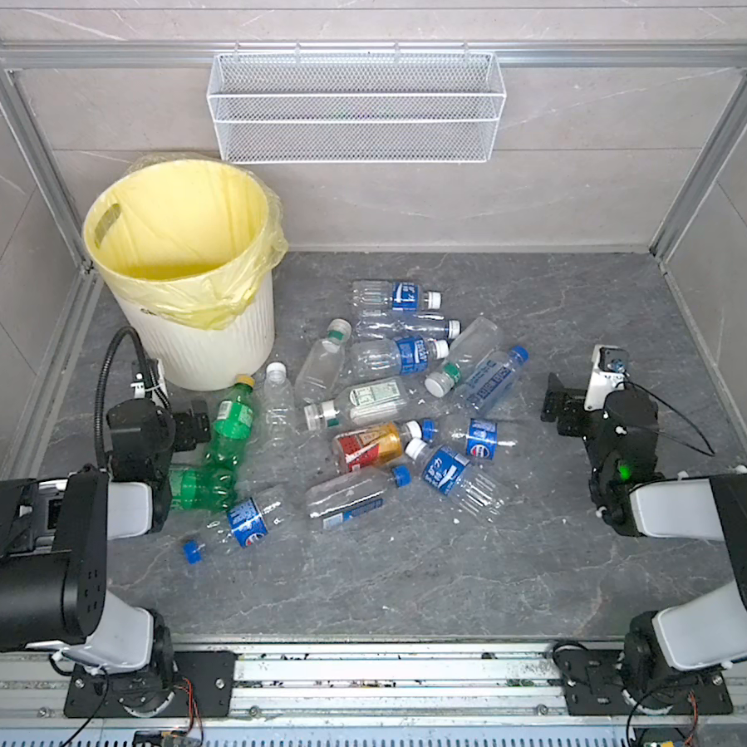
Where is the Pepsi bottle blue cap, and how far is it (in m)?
(247, 522), 0.827 m
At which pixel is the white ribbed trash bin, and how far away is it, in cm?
(182, 353), 92.5 cm
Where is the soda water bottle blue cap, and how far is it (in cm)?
(496, 373), 98.2 cm
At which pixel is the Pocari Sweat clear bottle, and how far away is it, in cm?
(381, 356), 105.4 cm
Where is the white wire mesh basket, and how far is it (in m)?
(403, 122), 0.952 m
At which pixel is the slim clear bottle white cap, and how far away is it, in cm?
(282, 431), 97.3 cm
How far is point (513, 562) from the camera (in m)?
0.848
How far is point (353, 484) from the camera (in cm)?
90.8
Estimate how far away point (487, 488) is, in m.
0.857
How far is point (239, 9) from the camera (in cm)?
89.3
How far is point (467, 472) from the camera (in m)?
0.870
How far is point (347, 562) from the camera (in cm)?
84.5
